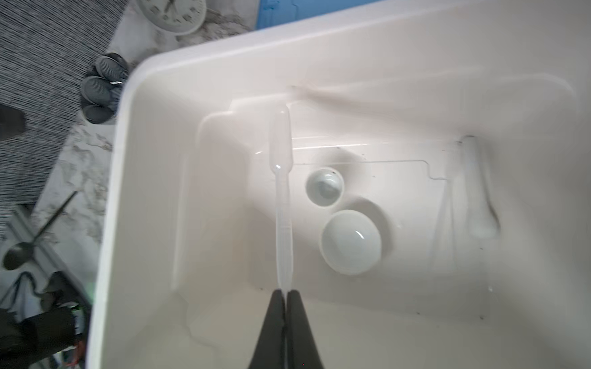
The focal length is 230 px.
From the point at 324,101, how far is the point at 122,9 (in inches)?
24.06

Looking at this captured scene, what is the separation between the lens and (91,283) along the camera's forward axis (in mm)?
396

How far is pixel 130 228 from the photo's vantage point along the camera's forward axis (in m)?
0.167

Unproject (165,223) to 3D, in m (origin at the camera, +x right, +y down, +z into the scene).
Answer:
(-0.114, 0.032, 0.195)

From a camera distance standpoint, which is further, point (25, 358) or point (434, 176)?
point (25, 358)

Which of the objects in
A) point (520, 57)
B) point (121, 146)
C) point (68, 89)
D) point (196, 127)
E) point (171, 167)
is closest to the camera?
point (520, 57)

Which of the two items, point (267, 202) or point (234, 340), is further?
point (267, 202)

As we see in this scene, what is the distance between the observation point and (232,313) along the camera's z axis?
0.835 feet

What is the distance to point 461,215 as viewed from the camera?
0.246 meters

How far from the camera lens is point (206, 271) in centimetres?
24.0

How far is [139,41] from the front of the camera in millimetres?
423

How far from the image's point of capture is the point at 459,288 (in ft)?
0.792

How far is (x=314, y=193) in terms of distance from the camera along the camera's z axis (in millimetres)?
294

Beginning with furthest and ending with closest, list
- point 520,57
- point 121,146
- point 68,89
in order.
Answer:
1. point 68,89
2. point 121,146
3. point 520,57

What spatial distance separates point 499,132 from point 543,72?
0.281ft

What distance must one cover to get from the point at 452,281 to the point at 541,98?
0.171 metres

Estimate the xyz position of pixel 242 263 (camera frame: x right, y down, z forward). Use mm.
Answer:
(-73, 101, 311)

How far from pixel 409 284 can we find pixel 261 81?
0.246 m

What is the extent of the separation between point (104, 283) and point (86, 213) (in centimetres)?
37.3

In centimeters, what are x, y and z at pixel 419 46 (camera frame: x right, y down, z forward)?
(7.3, -7.7, 13.3)

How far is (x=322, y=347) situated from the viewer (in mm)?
272

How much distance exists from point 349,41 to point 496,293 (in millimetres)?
263

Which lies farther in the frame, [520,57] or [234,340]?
[234,340]
